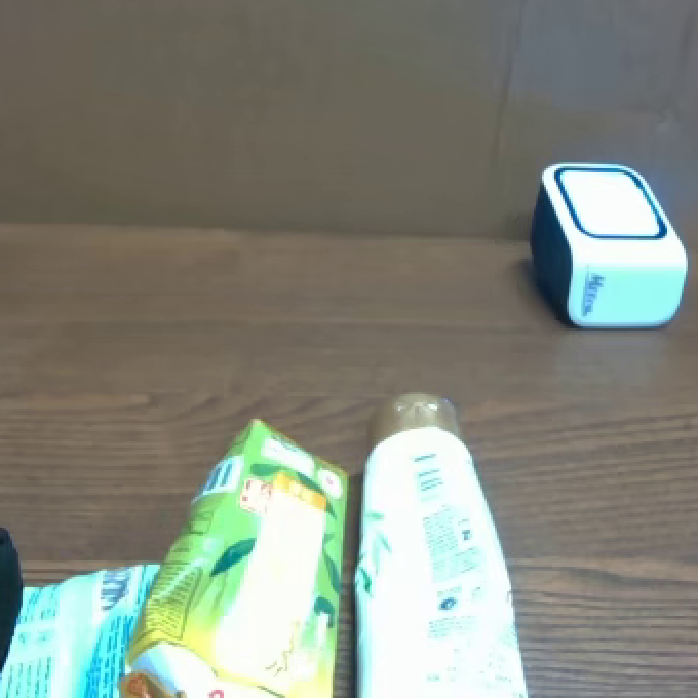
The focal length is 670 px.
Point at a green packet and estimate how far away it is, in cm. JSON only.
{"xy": [235, 639], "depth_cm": 22.1}
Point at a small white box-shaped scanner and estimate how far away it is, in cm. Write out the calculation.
Pixel: (608, 247)
Endpoints: (532, 246), (682, 246)
Size in pixels = 682 − 532 = 150 px
Actual size ≈ 11.0 cm
Distance = focal length × actual size / size in pixels = 670 × 11.0 / 150 = 49.1 cm
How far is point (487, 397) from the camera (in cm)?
41.6
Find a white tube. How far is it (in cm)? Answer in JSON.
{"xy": [440, 643], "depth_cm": 22.7}
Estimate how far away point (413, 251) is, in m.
0.597
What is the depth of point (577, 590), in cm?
29.7
